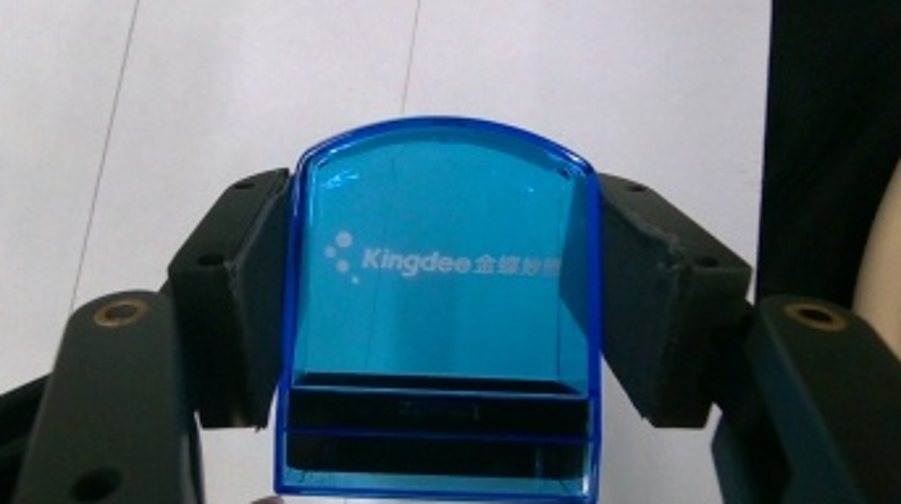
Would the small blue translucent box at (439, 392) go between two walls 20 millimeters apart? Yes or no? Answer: No.
